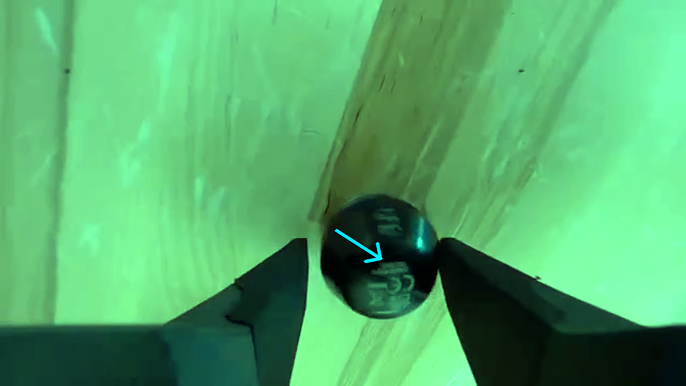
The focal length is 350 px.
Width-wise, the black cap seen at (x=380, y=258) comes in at 3 centimetres.
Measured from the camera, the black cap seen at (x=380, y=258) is 9 centimetres away.
